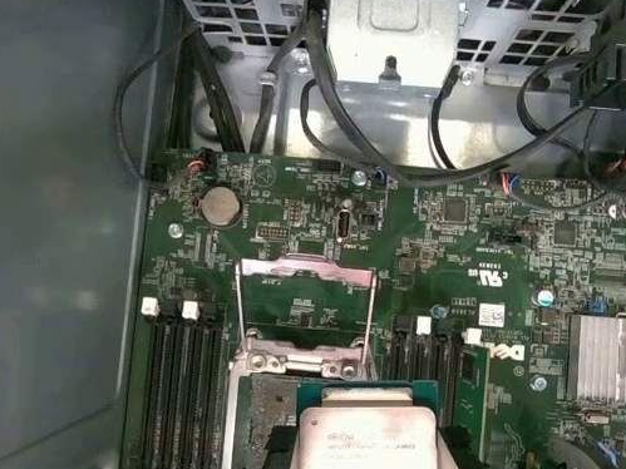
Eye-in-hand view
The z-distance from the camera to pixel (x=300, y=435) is 0.152 m.
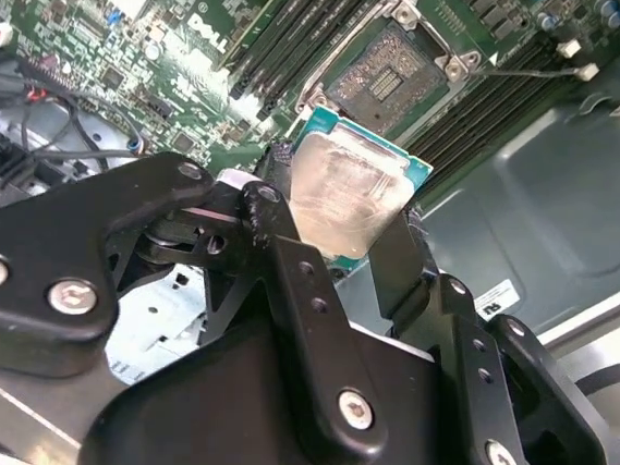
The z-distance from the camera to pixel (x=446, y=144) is 0.291 m.
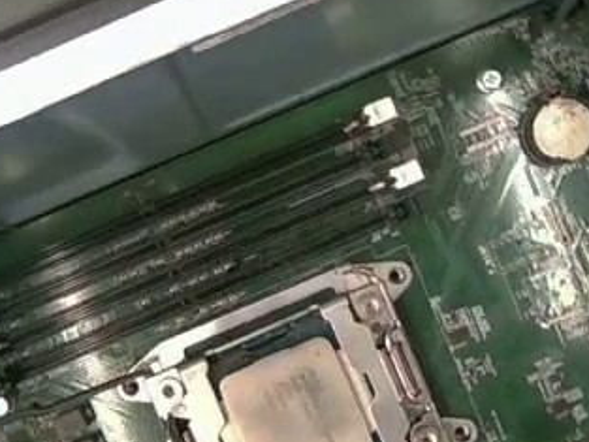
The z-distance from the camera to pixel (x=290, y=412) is 0.234 m.
